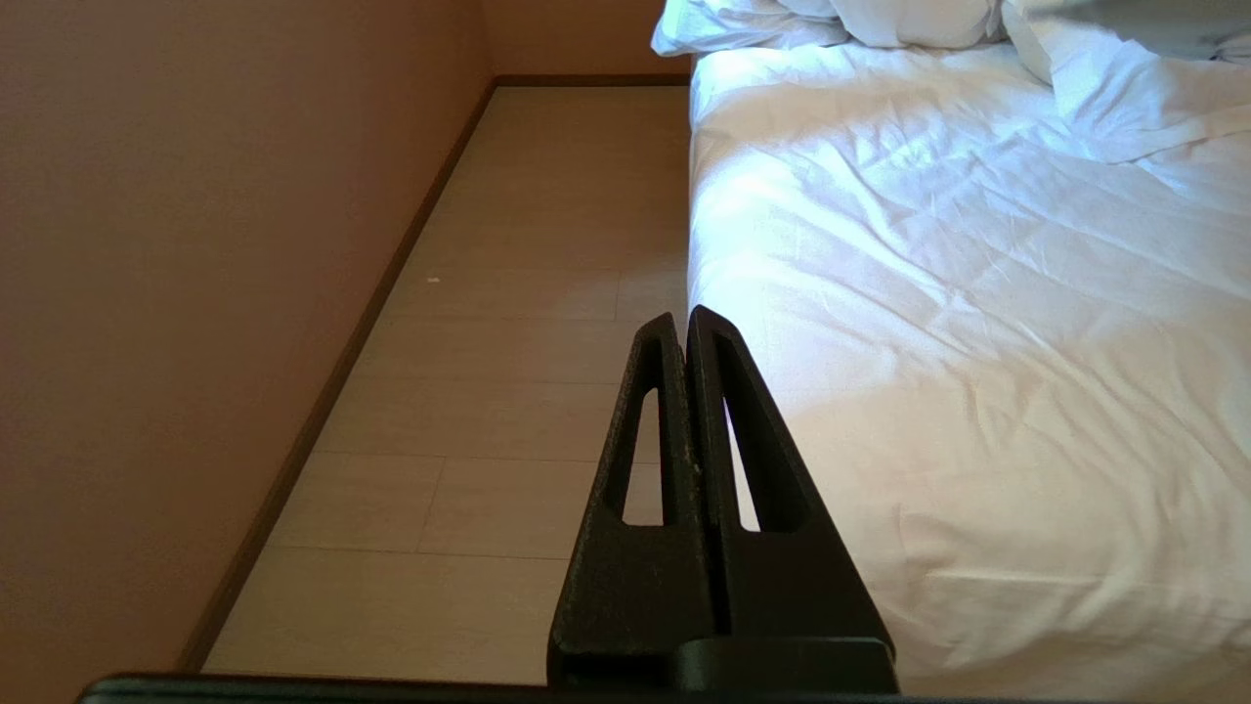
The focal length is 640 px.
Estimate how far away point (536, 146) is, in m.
2.162
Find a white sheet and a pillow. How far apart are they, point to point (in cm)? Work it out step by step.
White sheet: at (979, 286), depth ≈ 60.2 cm
Pillow: at (779, 27), depth ≈ 106.1 cm
Offset across the image ≈ 49.4 cm
Depth offset = 106.1 − 60.2 = 45.9 cm
Straight-line distance = √(offset across the image² + depth offset²) = √(49.4² + 45.9²) = 67.4 cm
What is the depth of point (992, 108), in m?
0.894
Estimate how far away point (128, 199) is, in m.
0.802
